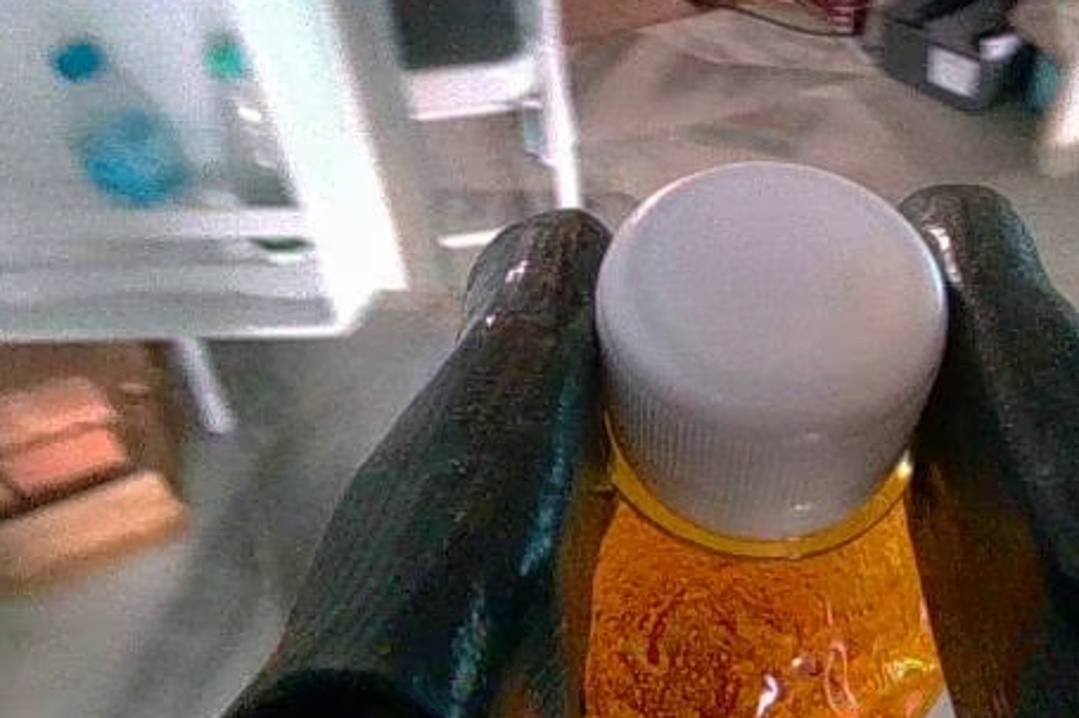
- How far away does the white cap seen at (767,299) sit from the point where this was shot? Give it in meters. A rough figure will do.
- Around 0.08 meters.
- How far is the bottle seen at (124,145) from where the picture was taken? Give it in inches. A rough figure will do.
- Around 28 inches.
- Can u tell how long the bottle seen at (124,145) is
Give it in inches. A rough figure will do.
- Around 5 inches.
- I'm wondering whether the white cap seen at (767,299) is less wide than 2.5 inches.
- Yes.
